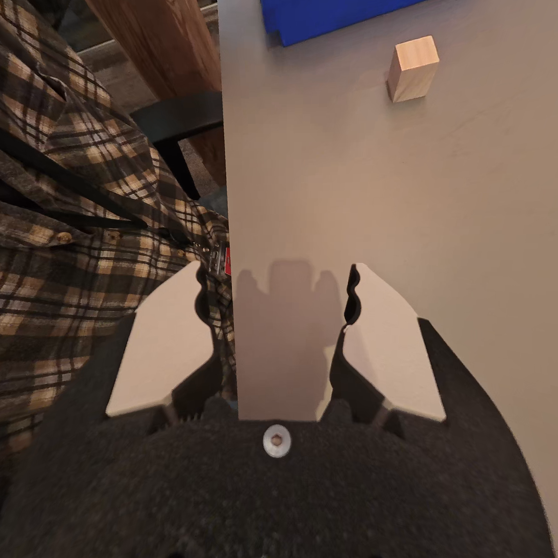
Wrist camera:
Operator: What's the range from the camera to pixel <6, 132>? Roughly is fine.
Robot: Roughly 0.19 m
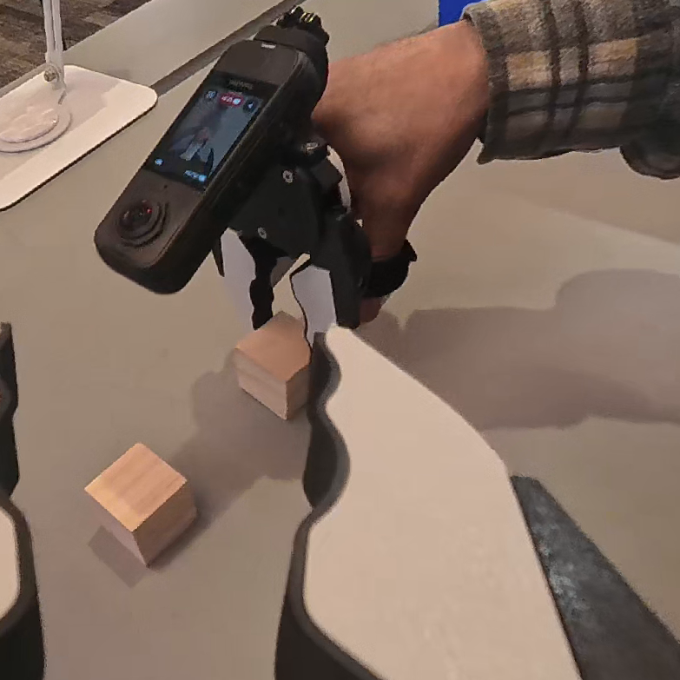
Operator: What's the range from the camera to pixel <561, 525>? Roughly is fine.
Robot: Roughly 0.09 m
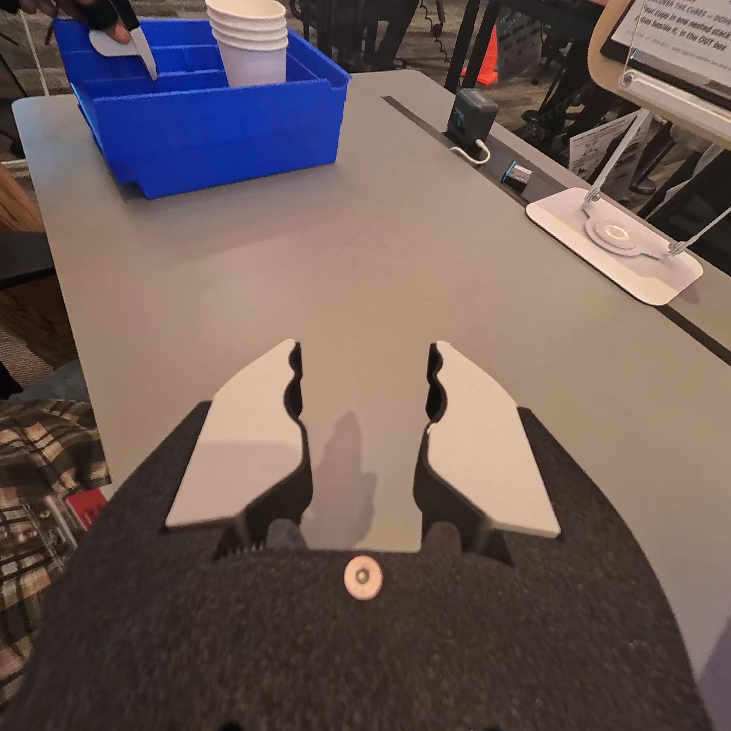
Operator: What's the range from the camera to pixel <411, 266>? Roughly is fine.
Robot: Roughly 0.37 m
